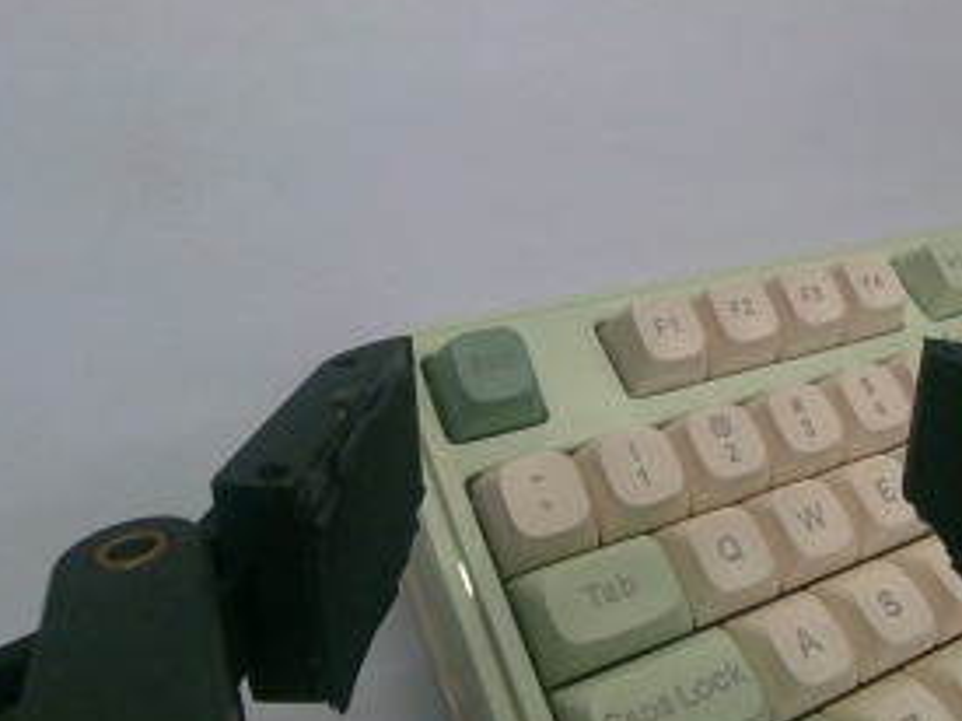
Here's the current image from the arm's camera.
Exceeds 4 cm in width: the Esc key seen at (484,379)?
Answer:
No.
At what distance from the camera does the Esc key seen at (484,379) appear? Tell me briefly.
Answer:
The z-distance from the camera to the Esc key seen at (484,379) is 13.7 cm.
